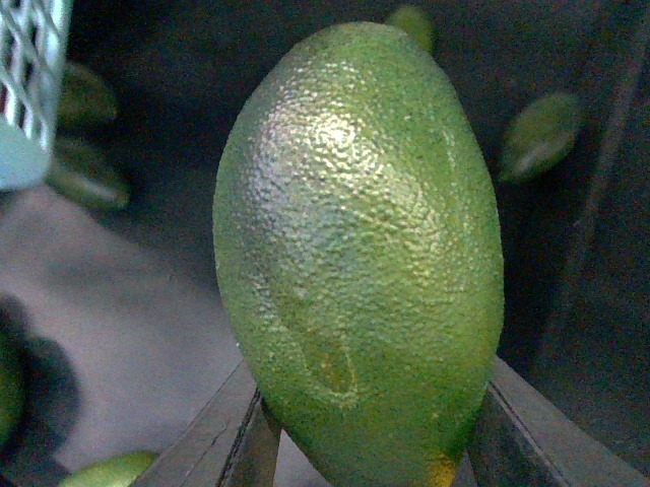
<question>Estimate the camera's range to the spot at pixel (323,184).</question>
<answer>Approximately 6.1 cm.</answer>
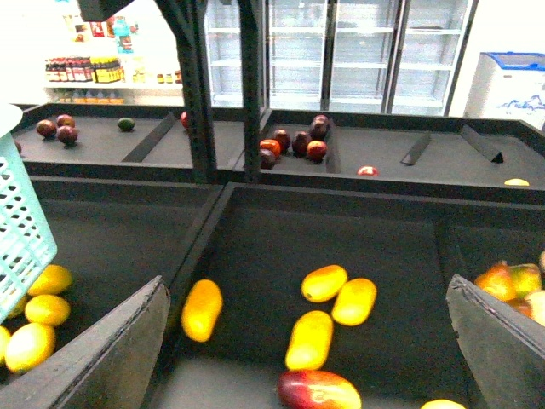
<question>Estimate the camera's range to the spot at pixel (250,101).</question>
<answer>Approximately 92.2 cm.</answer>
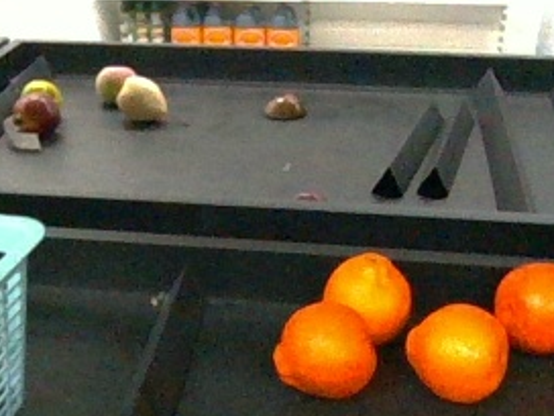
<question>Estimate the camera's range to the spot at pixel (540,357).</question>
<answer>Approximately 84.3 cm.</answer>
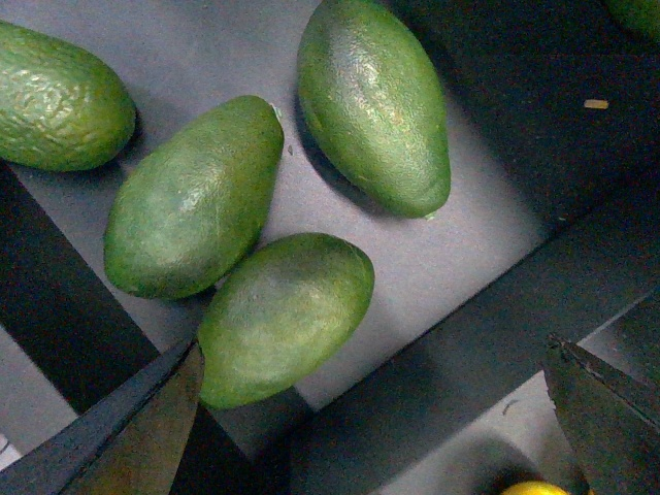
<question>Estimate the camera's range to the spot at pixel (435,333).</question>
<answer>Approximately 21.3 cm.</answer>
